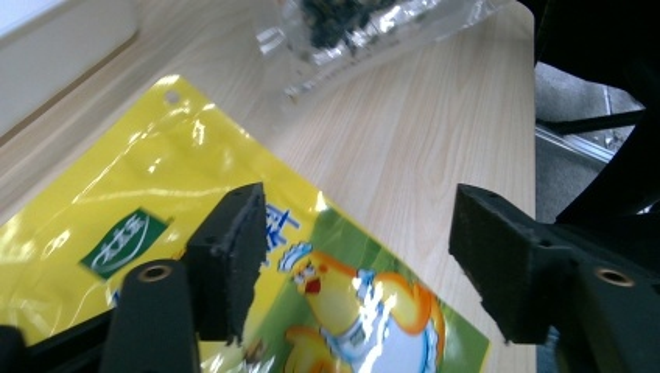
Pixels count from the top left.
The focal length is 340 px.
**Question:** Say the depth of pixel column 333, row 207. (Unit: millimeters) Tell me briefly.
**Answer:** 177 mm, roughly.

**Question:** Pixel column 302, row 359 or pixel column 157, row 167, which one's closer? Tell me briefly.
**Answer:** Should be pixel column 302, row 359.

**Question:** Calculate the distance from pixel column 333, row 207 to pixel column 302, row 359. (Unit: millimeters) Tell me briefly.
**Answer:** Around 75 mm, point to point.

